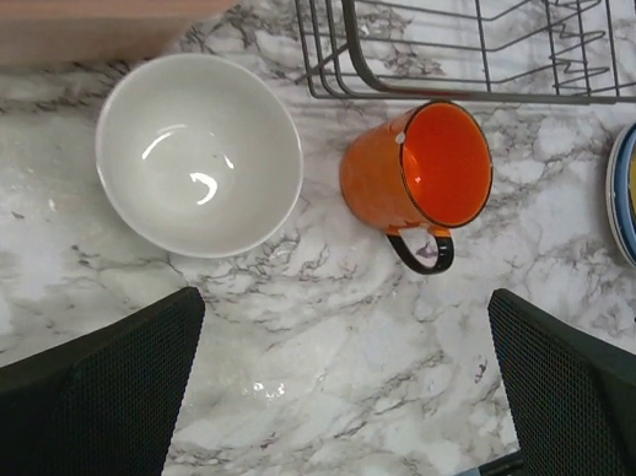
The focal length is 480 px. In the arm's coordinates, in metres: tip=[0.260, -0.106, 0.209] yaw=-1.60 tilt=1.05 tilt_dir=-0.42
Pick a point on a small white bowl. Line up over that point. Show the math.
Small white bowl: at (199, 151)
Spot straight below the gripper: (183, 280)
Gap right in the picture: about 0.007 m
Gap up in the picture: about 0.086 m
Picture right, in the arm's axes = (cos(yaw), sin(yaw)) = (cos(-1.60), sin(-1.60)) = (-0.029, -1.000)
Picture up, in the arm's axes = (-sin(yaw), cos(yaw)) = (1.000, -0.029)
Move = gap right * picture right + gap up * picture up = 0.007 * (-0.029, -1.000) + 0.086 * (1.000, -0.029) = (0.086, -0.009) m
Target = tip + move = (0.260, -0.106) + (0.086, -0.009) = (0.346, -0.115) m
Length of the move = sqrt(0.086^2 + (-0.009)^2) = 0.086 m
Lined up to begin with (within 0.02 m)? 0.086 >= 0.02, so no
